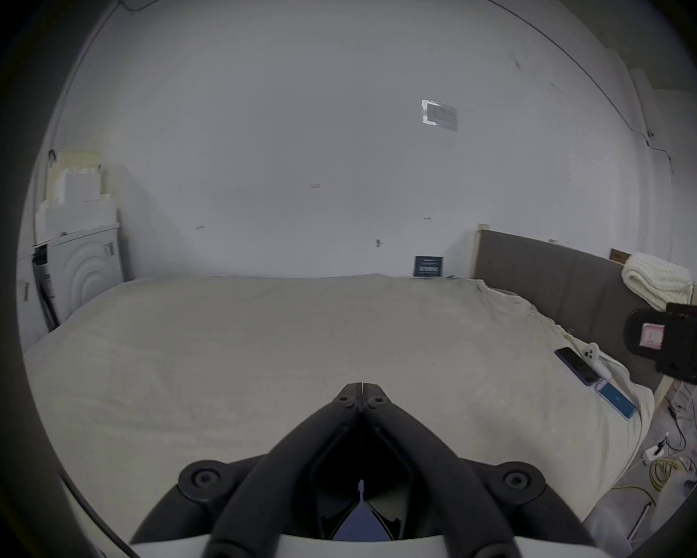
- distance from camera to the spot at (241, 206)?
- 41.9 inches
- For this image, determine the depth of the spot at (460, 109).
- 39.3 inches
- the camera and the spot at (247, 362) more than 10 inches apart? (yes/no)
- yes
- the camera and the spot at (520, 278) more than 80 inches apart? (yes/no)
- no
